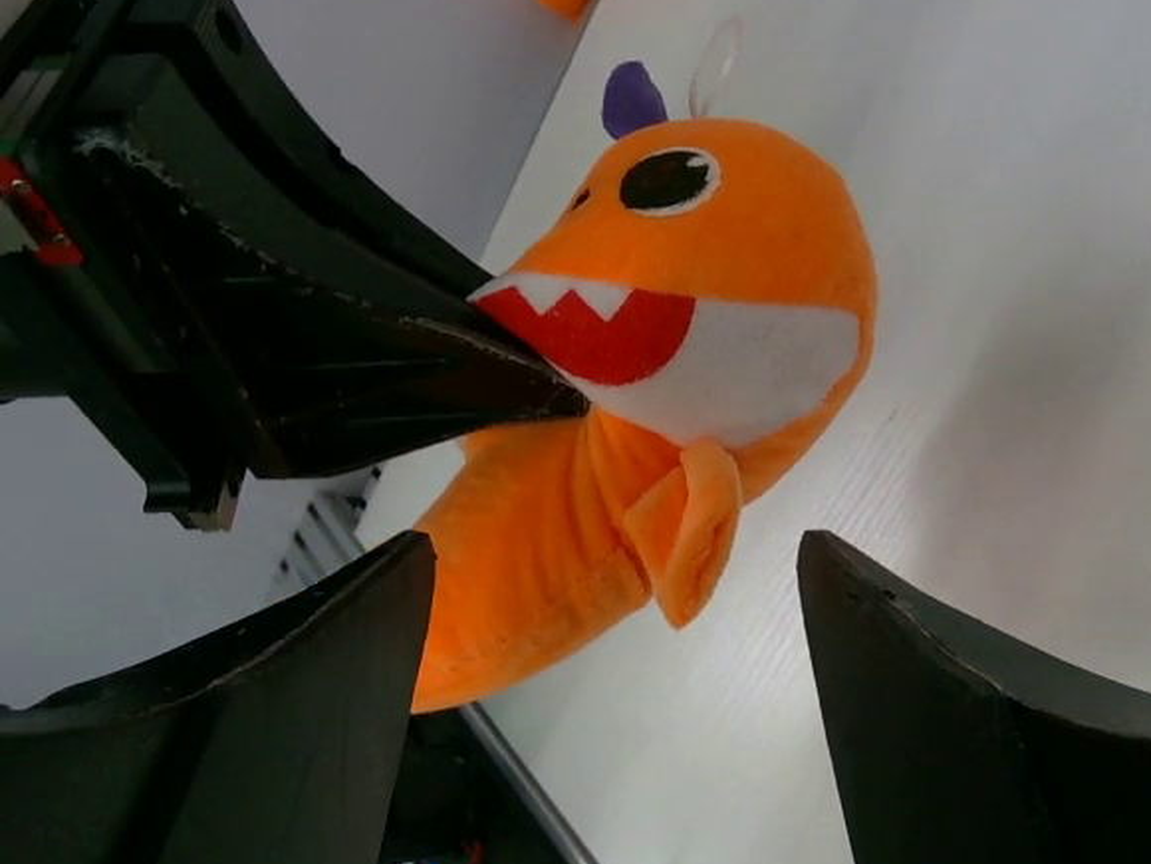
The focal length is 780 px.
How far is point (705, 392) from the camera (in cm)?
17.5
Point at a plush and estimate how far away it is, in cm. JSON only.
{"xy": [699, 288], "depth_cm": 16.5}
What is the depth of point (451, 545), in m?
0.18
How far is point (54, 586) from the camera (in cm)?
56.6
